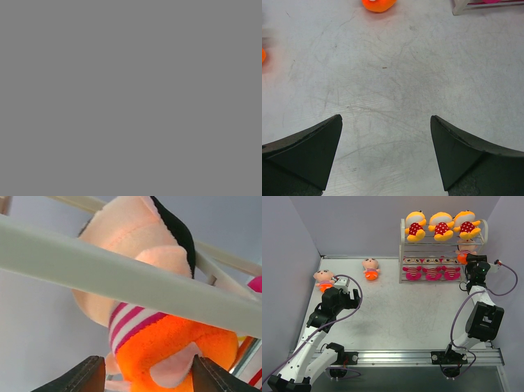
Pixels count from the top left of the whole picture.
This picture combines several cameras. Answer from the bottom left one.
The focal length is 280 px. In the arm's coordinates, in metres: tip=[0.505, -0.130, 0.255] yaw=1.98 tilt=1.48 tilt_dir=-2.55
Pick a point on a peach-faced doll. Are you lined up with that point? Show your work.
Peach-faced doll: pixel (164, 353)
Going straight down, the gripper lands at: (168, 363)
Offset right in the picture: about 0.002 m
Offset up in the picture: about 0.005 m
Picture right, in the arm's axes = (cos(yaw), sin(yaw)) = (cos(1.98), sin(1.98)) = (-0.398, 0.917)
Picture up, in the arm's axes = (-sin(yaw), cos(yaw)) = (-0.917, -0.398)
Move = offset right * picture right + offset up * picture up = 0.002 * (-0.398, 0.917) + 0.005 * (-0.917, -0.398) = (-0.005, 0.000) m
Target = tip + move = (0.505, -0.130) + (-0.005, 0.000) = (0.500, -0.130) m
Length of the move = sqrt((-0.005)^2 + 0.000^2) = 0.005 m
Lined up (within 0.02 m)? 0.005 < 0.02, so yes
